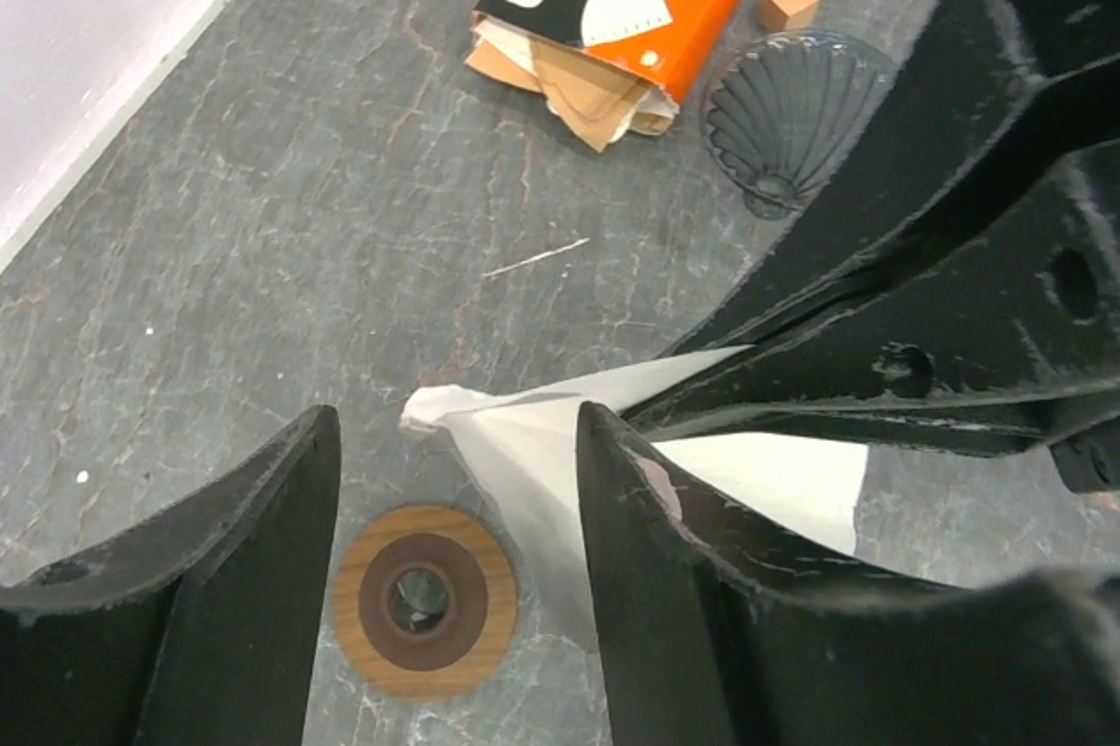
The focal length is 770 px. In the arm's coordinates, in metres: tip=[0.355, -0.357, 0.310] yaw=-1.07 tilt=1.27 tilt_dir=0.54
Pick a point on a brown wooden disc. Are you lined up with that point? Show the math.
Brown wooden disc: at (428, 665)
Where the gripper would land, going straight down: (543, 556)
Offset right in the picture ≈ -0.061 m
Offset up in the picture ≈ -0.053 m
Picture right, in the arm's axes = (cos(yaw), sin(yaw)) = (cos(-1.07), sin(-1.07)) = (0.480, -0.877)
Picture up, in the arm's axes = (-sin(yaw), cos(yaw)) = (0.877, 0.480)
Move = offset right * picture right + offset up * picture up = -0.061 * (0.480, -0.877) + (-0.053) * (0.877, 0.480) = (-0.076, 0.028) m
Target = tip + move = (0.355, -0.357) + (-0.076, 0.028) = (0.279, -0.329) m
Distance to move = sqrt((-0.076)^2 + 0.028^2) = 0.081 m
Lined up (within 0.02 m)? 0.081 >= 0.02, so no
